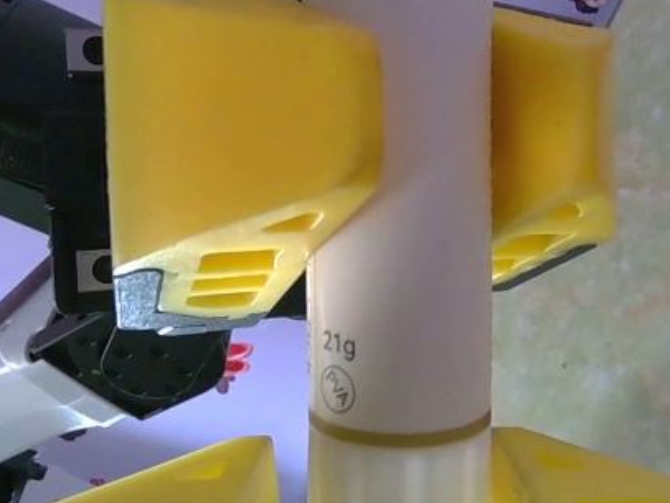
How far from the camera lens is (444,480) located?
0.078 meters

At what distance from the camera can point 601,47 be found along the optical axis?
0.072 meters

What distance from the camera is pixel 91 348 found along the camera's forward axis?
0.815 feet

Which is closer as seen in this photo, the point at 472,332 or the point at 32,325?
the point at 472,332

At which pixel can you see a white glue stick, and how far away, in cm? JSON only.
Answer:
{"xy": [396, 142], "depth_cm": 7.2}

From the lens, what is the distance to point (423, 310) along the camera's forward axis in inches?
2.94

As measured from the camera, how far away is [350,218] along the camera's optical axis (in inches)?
2.92

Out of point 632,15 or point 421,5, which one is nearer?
point 421,5

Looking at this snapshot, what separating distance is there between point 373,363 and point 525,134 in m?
0.033

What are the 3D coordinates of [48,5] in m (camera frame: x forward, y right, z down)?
(0.199, -0.089, -0.077)

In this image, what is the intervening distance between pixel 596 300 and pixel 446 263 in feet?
1.524

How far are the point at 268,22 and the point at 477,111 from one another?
2.7cm

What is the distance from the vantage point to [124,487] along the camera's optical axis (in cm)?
7.8

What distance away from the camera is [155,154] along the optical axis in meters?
0.070

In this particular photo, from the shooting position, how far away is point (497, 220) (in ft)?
0.273

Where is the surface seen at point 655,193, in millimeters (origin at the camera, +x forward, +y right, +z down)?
(473, 244, -44)

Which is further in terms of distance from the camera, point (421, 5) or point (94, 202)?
point (94, 202)

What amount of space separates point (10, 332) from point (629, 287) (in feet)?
1.319
